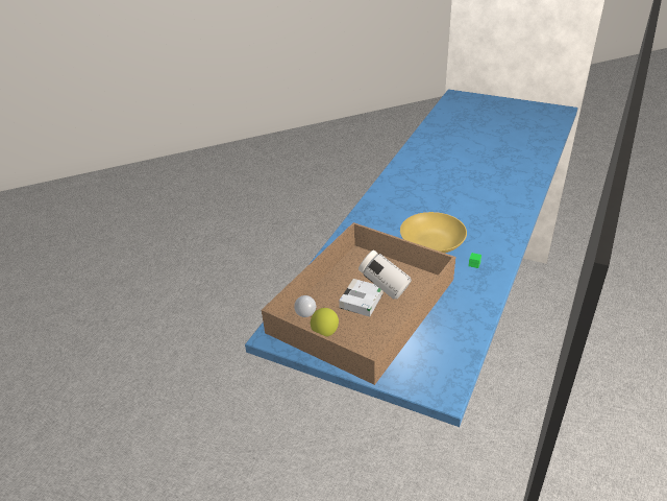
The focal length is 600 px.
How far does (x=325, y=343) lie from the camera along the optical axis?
4.293 feet

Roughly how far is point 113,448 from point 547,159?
177.7 centimetres

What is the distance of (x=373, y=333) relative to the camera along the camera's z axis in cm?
140.6

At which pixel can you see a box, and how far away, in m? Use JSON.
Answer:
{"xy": [361, 297], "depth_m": 1.464}

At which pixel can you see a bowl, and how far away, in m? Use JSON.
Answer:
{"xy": [434, 231], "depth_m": 1.709}

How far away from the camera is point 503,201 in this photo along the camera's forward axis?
71.58 inches

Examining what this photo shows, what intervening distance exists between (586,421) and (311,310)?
125.4 centimetres

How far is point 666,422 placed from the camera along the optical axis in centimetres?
207.3

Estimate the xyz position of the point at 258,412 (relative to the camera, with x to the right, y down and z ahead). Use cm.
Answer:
(-26.9, 58.6, 218.0)

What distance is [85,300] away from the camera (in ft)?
8.895

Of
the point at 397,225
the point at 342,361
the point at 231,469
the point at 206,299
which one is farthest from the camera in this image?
the point at 206,299

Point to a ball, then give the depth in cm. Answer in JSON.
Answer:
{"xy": [304, 306], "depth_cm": 137.3}

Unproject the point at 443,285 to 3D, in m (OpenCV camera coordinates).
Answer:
(0.271, 0.086, 1.487)

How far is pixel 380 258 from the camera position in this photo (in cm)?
145.8

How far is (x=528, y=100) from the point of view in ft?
7.778

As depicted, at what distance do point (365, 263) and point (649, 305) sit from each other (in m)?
1.655

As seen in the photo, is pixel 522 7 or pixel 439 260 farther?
pixel 522 7

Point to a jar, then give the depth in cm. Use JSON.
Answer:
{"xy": [385, 275], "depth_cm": 144.1}

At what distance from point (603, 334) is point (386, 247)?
127.6 cm

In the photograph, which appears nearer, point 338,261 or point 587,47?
point 338,261

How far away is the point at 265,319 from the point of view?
54.86 inches
